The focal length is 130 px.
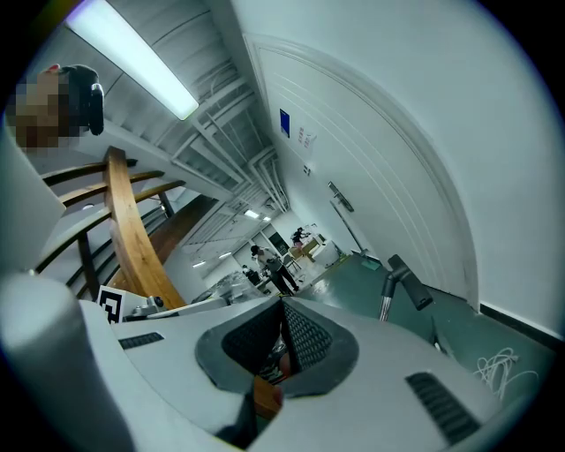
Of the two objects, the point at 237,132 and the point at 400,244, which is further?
the point at 237,132

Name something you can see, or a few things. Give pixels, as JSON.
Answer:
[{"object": "loose white cord", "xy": [499, 366]}]

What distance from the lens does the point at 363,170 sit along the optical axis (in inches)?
27.46

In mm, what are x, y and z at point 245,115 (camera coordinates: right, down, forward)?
(-458, -1432, 1325)

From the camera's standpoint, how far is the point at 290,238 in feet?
16.164

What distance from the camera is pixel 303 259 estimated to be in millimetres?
4818

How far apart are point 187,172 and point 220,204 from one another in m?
1.186

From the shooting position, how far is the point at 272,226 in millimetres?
4993

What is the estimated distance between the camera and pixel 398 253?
87.0 cm

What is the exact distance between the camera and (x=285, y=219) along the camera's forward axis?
16.168ft

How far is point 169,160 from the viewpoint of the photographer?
1.050 metres

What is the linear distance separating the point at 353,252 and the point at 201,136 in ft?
8.957

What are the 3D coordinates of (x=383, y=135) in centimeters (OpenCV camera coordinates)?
(43.7, -41.1, 42.3)

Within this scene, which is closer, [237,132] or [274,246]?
[237,132]

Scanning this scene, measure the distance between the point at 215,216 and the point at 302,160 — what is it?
244.0 cm

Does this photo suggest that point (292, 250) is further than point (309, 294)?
Yes

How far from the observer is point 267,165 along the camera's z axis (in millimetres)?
2351

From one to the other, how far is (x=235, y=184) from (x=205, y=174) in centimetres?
70.3
